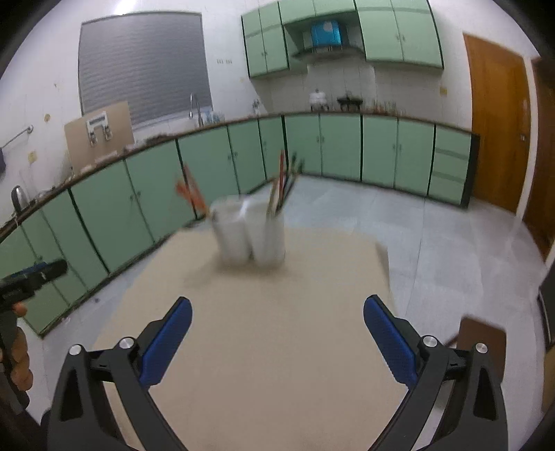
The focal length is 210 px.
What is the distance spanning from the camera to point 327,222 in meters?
1.536

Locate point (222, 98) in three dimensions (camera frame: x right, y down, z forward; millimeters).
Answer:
(-643, -1607, 2053)

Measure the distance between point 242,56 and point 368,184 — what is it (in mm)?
2282

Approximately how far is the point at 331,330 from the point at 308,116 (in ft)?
7.408

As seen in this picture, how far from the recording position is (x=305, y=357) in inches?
10.62

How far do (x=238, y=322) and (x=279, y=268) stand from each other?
148mm

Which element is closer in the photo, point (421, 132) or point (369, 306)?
point (369, 306)

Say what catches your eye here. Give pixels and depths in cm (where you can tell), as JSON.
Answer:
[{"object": "holder", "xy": [251, 234], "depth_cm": 41.0}, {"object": "brown chair", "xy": [481, 330]}]

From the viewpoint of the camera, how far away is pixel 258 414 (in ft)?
0.663

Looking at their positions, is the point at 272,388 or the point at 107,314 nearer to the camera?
the point at 272,388

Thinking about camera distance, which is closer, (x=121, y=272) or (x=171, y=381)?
(x=171, y=381)

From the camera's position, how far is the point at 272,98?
2.643 meters

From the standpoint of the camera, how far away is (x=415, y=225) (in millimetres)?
1380

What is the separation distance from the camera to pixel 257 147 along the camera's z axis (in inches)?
79.59

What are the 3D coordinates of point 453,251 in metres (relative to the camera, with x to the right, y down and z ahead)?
(1.191, 0.100, 1.076)

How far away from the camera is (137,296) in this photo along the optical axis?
1.297 feet

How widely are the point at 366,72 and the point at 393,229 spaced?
74.27 inches

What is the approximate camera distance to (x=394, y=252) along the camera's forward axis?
117.0 centimetres
